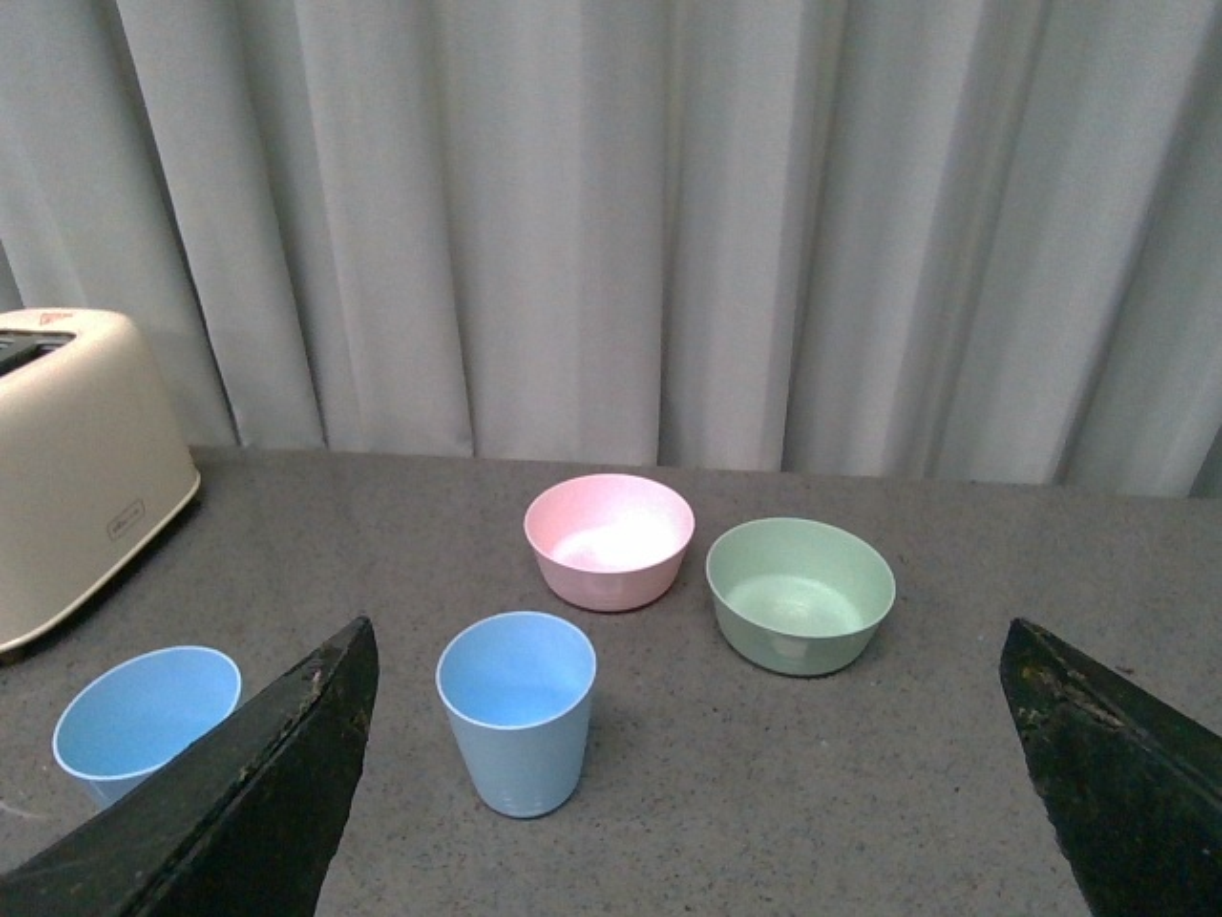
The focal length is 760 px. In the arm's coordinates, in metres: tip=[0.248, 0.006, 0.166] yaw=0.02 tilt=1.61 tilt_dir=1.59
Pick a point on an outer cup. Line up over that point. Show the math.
Outer cup: at (516, 677)
Going straight down, the gripper lands: below the picture
Gap right in the picture: about -0.065 m
Gap up in the picture: about 0.232 m
Picture right, in the arm's axes = (cos(yaw), sin(yaw)) = (cos(0.02), sin(0.02)) = (1.000, 0.020)
Picture up, in the arm's axes = (-sin(yaw), cos(yaw)) = (-0.020, 1.000)
Move = gap right * picture right + gap up * picture up = -0.065 * (1.000, 0.020) + 0.232 * (-0.020, 1.000) = (-0.070, 0.231) m
Goal = tip + move = (0.248, 0.006) + (-0.070, 0.231) = (0.178, 0.237) m
Distance to move = sqrt((-0.070)^2 + 0.231^2) = 0.241 m
Lined up before the move (within 0.02 m)? 0.241 >= 0.02, so no
